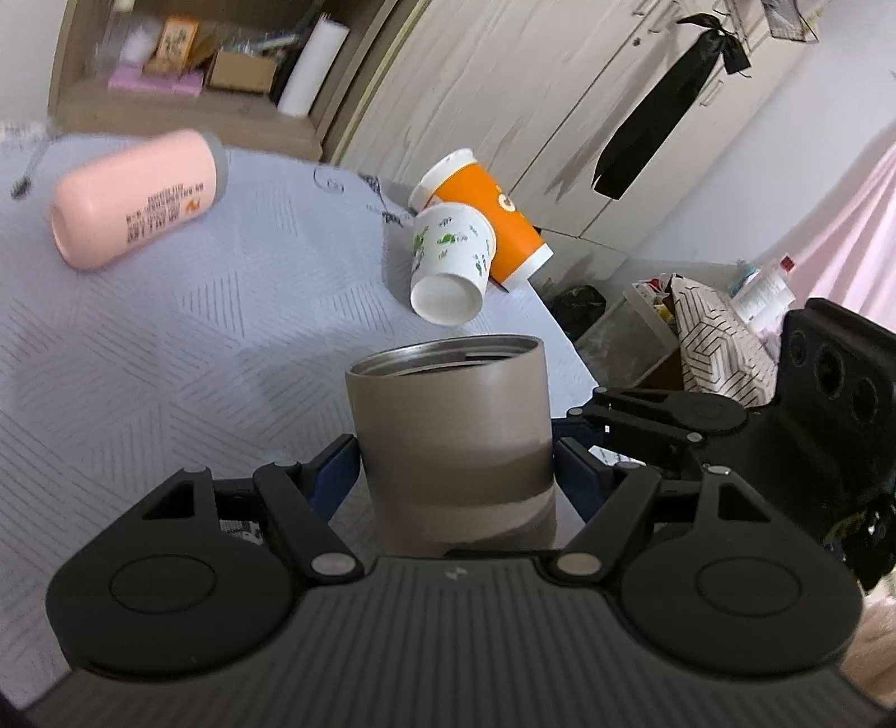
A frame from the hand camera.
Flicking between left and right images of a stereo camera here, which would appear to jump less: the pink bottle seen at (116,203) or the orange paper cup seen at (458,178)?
the orange paper cup
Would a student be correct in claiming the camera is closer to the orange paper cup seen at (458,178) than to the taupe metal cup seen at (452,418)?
no
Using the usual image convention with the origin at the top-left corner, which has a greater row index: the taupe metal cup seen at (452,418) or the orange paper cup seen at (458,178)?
the taupe metal cup
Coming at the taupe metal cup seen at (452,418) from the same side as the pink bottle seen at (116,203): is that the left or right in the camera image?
left
